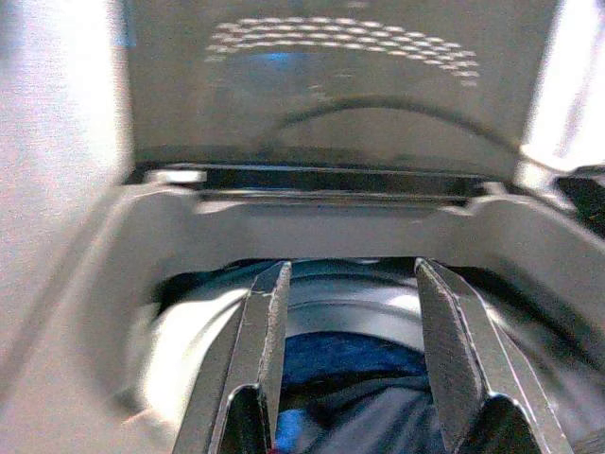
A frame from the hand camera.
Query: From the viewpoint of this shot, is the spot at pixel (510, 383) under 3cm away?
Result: No.
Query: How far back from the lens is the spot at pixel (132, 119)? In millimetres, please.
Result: 357mm.
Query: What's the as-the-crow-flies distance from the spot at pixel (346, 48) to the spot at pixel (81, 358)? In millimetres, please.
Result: 331mm.
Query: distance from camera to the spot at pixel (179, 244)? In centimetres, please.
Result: 36.3cm.
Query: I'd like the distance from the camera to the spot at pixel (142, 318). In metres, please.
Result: 0.334m.
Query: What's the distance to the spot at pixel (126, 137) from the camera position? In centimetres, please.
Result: 36.1cm.
